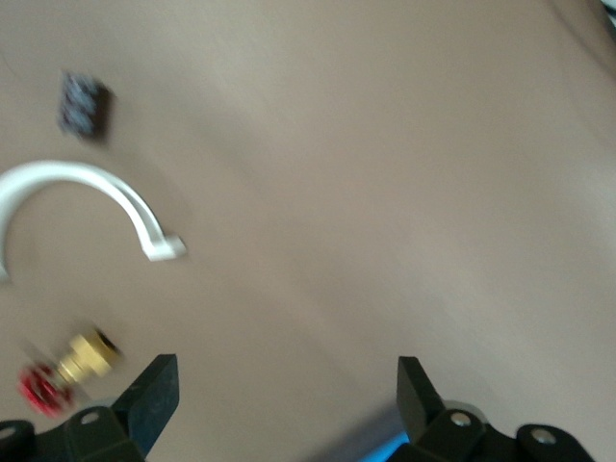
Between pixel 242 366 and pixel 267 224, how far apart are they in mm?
146

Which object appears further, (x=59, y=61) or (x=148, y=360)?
(x=148, y=360)

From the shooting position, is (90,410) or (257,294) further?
(257,294)

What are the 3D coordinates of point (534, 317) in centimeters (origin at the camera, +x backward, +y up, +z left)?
(-36.5, -8.1, -22.0)

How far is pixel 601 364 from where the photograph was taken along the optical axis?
0.37 meters

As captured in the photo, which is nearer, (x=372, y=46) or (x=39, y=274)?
(x=372, y=46)

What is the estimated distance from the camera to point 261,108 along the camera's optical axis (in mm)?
327

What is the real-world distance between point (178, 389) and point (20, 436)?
0.06 m

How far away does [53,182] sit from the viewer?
337mm

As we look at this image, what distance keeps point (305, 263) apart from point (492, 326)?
195 mm

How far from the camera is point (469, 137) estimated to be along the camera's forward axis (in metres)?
0.33

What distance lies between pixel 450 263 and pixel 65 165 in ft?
1.20

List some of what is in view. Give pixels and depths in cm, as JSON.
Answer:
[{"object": "red handle", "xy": [43, 390], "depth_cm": 34.0}]

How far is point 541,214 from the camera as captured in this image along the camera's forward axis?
0.35 m

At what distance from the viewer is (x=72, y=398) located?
0.36 metres

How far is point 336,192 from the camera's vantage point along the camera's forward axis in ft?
1.12

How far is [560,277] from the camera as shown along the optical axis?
0.36 metres

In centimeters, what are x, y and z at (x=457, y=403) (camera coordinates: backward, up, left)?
(-38.0, -17.3, -15.0)
